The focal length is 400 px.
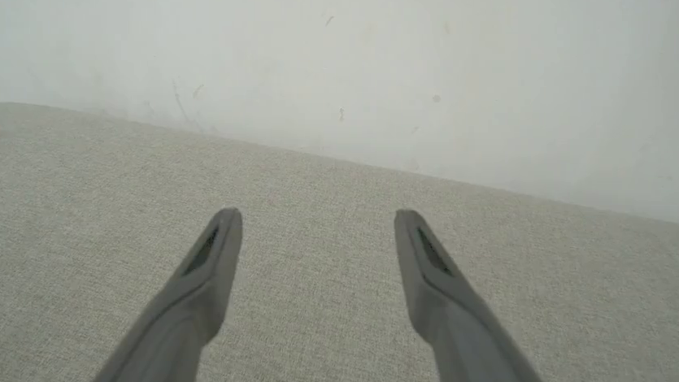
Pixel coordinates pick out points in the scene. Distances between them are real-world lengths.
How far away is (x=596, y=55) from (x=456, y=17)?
0.543 ft

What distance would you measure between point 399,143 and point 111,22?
0.464 m

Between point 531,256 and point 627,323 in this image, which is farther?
point 531,256

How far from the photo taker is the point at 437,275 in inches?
3.35

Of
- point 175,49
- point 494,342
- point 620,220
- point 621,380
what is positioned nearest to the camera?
point 494,342

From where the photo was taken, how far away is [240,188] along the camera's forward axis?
376 millimetres

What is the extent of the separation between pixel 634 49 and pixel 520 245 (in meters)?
0.288

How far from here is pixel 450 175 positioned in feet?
1.951

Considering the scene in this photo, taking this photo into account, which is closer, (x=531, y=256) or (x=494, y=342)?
(x=494, y=342)

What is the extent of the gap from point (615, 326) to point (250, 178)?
0.320m

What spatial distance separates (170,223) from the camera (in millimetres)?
320

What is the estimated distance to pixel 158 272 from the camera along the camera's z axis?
0.908ft

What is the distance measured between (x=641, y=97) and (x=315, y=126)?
413mm

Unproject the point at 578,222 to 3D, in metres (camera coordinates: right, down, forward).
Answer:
(0.232, 0.031, 0.400)

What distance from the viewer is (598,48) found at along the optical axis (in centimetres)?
45.6

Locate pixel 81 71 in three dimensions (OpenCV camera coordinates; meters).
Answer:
(-0.427, -0.197, 0.629)

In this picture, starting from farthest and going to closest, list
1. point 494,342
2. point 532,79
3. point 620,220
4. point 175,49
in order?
point 175,49 → point 532,79 → point 620,220 → point 494,342

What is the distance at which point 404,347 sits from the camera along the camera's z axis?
0.829 feet

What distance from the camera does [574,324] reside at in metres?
0.287

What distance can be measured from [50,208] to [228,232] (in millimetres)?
309

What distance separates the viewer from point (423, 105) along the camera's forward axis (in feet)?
1.775

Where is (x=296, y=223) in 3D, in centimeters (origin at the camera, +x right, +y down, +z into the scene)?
(-3.7, 2.8, 33.8)
